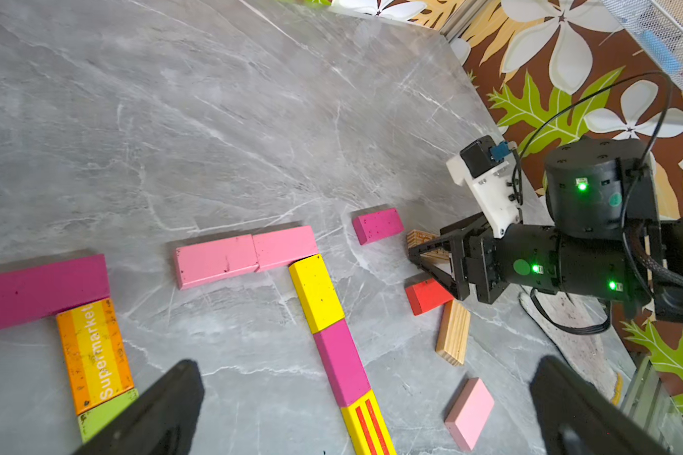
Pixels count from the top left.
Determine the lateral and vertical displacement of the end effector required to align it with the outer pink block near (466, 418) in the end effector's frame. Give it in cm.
10.2 cm to the right, 26.0 cm down
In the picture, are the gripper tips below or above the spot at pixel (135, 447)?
Above
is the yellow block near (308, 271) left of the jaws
Yes
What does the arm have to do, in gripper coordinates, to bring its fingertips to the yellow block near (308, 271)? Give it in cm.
5.2 cm to the left, 12.0 cm down, 18.6 cm forward
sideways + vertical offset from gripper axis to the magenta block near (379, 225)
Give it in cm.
1.6 cm to the right, 12.3 cm down
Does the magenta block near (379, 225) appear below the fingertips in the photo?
No
